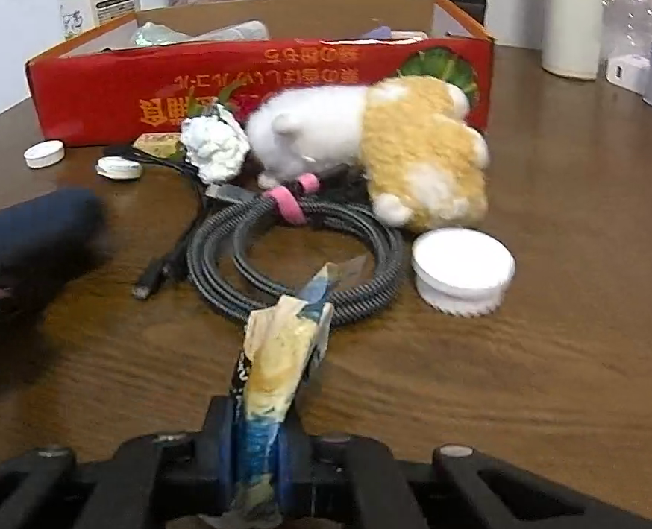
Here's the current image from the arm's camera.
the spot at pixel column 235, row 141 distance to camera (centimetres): 29
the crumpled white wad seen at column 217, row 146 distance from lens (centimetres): 28
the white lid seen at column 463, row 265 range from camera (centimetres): 21
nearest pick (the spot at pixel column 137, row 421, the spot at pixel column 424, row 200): spot at pixel column 137, row 421
